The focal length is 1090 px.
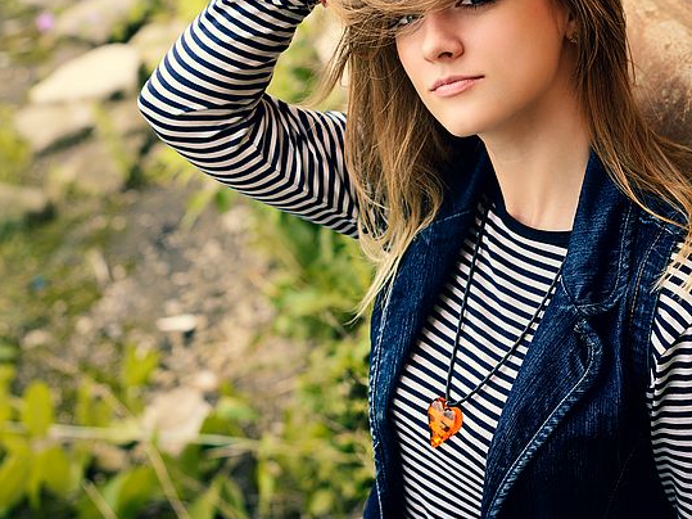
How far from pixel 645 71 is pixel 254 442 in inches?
66.3

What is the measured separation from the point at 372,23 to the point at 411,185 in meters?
0.35

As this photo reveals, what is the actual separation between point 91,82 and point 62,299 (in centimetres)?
136

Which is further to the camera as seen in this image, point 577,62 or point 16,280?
point 16,280

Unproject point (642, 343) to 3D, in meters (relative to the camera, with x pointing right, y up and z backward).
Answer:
(0.39, -0.11, -1.47)

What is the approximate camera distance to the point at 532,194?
1631 mm

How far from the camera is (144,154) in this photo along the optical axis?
181 inches

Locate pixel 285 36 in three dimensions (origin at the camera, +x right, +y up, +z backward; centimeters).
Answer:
(-10, 35, -172)

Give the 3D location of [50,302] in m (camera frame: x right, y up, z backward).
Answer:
(-1.07, -0.16, -3.93)

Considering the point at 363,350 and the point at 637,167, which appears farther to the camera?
the point at 363,350

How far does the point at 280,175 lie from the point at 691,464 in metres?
0.77

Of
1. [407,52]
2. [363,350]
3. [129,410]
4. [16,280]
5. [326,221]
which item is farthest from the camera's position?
[16,280]

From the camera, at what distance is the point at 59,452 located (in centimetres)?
308

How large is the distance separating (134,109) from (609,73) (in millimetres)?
3476

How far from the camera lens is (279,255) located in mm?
3378

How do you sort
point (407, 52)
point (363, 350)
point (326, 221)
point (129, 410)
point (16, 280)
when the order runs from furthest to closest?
point (16, 280) → point (129, 410) → point (363, 350) → point (326, 221) → point (407, 52)

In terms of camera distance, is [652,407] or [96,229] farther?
[96,229]

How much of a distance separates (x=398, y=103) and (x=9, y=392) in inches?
92.8

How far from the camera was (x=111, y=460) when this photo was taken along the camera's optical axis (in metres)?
3.26

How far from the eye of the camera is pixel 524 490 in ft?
5.40

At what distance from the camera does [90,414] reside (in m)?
3.31

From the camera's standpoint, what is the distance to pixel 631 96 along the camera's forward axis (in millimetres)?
1550

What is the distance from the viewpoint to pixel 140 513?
10.1 feet
